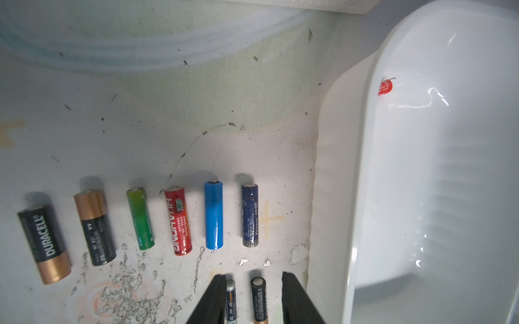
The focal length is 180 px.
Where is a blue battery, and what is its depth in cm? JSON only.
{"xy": [213, 187], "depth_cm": 13.3}
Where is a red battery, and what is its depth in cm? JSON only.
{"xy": [175, 198], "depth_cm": 12.8}
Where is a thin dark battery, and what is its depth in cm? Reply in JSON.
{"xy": [258, 284], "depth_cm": 15.8}
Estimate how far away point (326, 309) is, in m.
0.127
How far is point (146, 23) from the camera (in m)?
0.118
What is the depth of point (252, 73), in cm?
13.6
